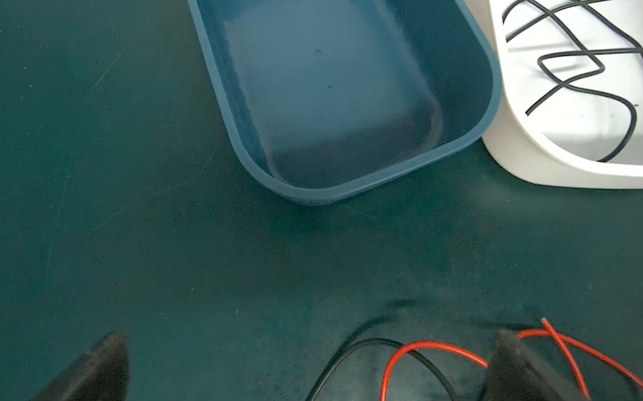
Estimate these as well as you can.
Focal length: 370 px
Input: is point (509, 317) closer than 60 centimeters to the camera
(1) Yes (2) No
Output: 1
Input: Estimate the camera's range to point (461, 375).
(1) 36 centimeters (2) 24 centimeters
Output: 2
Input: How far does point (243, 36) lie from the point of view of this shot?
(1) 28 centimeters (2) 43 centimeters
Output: 1
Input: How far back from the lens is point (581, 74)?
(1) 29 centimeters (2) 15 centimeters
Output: 1
